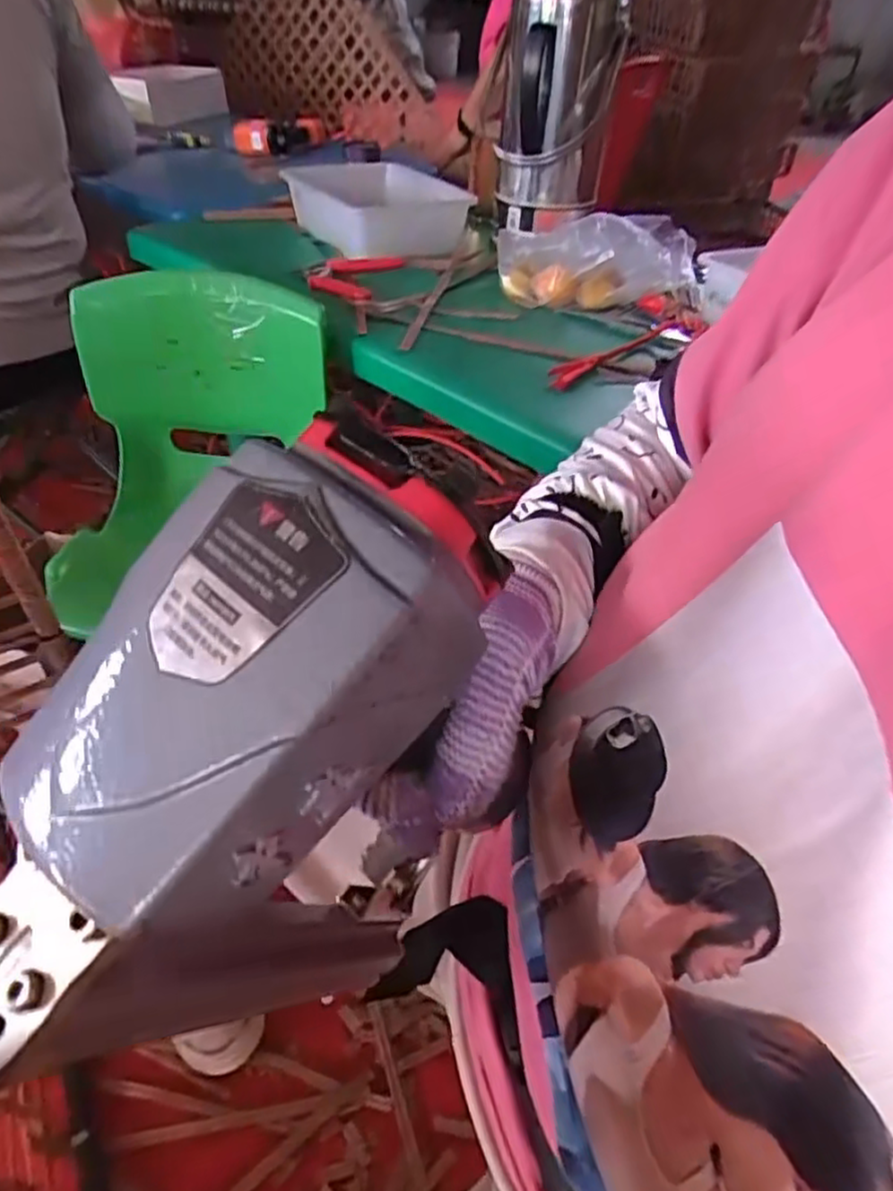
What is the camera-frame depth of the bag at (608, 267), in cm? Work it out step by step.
Opposite edges: (497, 262), (694, 255)
True size across the view ≈ 24.7 cm
Apparent size = sqrt((694 - 497)^2 + (262 - 255)^2) = 197 px
Focal length ≈ 700 px
Depth = focal length * true size / apparent size = 700 * 24.7 / 197 = 87.8 cm
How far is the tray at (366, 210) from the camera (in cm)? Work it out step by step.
Opposite edges: (291, 202), (475, 202)
True size across the view ≈ 27.4 cm
Apparent size = 475 - 291 = 184 px
Depth = focal length * true size / apparent size = 700 * 27.4 / 184 = 104.2 cm
